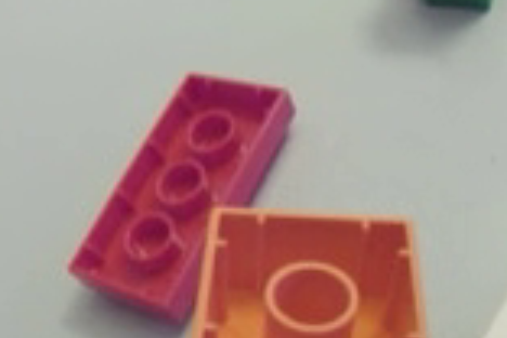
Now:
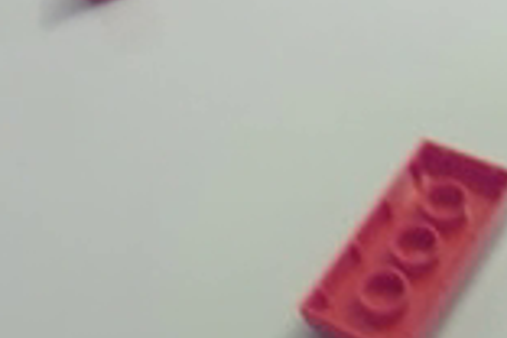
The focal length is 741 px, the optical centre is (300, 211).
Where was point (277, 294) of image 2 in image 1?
[63, 259]
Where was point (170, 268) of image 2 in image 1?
out of view
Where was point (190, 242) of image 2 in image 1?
out of view
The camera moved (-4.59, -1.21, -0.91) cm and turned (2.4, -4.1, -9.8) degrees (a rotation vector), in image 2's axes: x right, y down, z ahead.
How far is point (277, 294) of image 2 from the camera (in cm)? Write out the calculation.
Match in image 1: (63, 259)
Lens distortion: too large to triangulate
Estimated depth ≈ 20.6 cm
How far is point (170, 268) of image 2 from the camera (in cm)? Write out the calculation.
Match in image 1: out of view, so can't triangulate
Estimated depth ≈ 22.0 cm
